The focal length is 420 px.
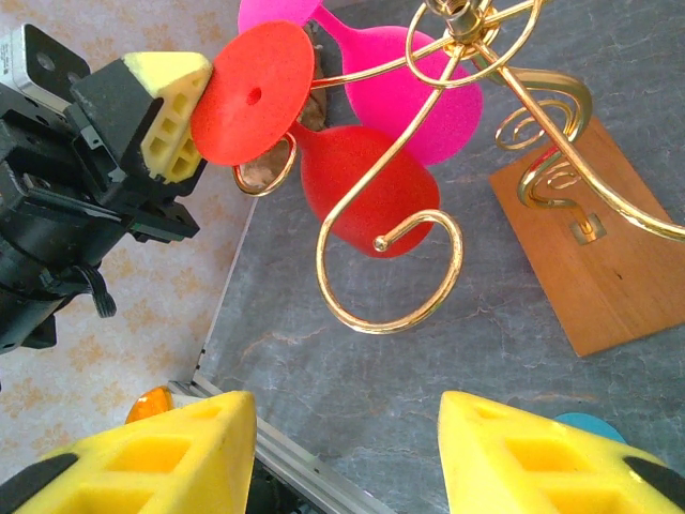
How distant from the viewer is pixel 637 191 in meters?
0.382

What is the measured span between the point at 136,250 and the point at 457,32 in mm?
648

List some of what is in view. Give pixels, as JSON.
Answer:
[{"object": "red wine glass", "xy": [368, 187]}]

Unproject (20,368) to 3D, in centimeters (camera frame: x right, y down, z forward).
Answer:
(-46.3, 16.4, 58.8)

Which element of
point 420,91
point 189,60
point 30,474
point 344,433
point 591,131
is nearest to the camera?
point 30,474

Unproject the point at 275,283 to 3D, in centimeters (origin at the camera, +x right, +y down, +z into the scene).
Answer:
(-11.3, 4.7, 66.5)

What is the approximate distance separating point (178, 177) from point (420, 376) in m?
0.362

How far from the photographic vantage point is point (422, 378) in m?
0.479

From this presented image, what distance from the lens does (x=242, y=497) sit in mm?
84

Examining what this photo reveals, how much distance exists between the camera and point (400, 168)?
241 millimetres

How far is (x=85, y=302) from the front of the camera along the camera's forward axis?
25.00 inches

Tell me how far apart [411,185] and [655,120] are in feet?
1.062

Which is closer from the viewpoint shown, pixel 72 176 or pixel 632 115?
pixel 72 176

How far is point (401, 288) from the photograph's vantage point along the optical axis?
52.7 centimetres

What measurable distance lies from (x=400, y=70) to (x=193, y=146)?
14.0 cm

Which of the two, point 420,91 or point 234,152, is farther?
point 420,91

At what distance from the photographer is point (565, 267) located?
401 mm

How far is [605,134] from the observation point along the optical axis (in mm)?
412
